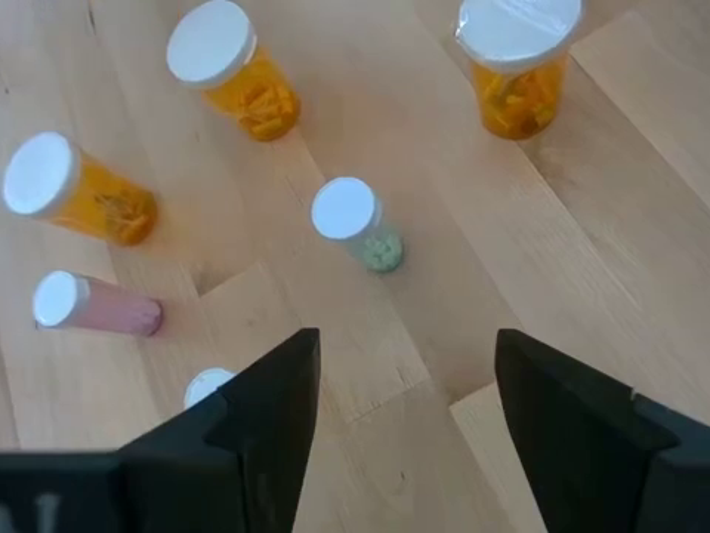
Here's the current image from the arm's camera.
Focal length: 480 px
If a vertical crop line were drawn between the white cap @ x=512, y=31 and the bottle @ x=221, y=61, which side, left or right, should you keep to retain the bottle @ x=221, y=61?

Left

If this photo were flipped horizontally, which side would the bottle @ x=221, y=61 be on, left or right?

Right

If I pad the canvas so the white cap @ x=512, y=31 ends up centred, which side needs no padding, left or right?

Left

